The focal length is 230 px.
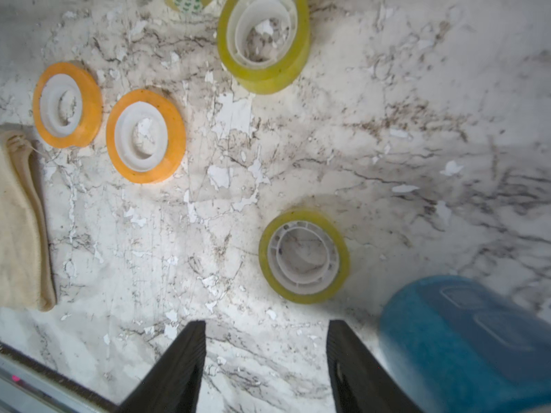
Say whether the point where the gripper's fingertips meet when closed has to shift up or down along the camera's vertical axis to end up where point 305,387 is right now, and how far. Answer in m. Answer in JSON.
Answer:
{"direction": "down", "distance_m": 0.052}

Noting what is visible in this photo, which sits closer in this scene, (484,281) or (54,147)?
(484,281)

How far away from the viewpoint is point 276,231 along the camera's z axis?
4.86 inches

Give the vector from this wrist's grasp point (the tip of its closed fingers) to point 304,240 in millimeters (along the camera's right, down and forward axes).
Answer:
(22, -32, 39)

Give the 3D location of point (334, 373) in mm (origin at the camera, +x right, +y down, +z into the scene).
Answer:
(22, 59, 90)

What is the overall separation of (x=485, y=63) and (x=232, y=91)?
0.123 m

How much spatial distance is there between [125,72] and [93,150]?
0.184 feet

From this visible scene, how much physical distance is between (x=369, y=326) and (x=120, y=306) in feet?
0.550

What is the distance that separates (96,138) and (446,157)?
0.696 feet

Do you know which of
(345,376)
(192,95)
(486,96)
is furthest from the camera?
(192,95)

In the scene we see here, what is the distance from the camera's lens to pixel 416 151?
4.75 inches

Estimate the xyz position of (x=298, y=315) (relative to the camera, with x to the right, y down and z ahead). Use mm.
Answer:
(13, 60, 139)

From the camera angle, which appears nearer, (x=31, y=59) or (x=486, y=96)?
(x=486, y=96)

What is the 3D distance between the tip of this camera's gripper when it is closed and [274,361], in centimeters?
6.3

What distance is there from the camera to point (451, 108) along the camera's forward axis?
116 mm

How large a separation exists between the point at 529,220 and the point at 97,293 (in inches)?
10.30

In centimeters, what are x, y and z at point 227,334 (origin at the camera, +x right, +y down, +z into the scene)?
(-3.1, 7.7, 14.8)

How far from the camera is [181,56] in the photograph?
0.137 metres

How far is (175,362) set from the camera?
6.8 centimetres

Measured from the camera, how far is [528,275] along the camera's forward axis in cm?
11.8

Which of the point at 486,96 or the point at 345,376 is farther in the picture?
the point at 486,96

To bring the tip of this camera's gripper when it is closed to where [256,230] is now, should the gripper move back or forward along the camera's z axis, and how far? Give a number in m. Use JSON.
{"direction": "forward", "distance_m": 0.043}

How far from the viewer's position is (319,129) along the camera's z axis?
12.7 cm

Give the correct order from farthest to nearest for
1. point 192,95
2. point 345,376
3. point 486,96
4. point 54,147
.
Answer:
point 54,147 > point 192,95 > point 486,96 > point 345,376

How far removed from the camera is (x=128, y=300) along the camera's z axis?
0.160 metres

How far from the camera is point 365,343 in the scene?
134 millimetres

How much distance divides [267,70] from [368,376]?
0.390 feet
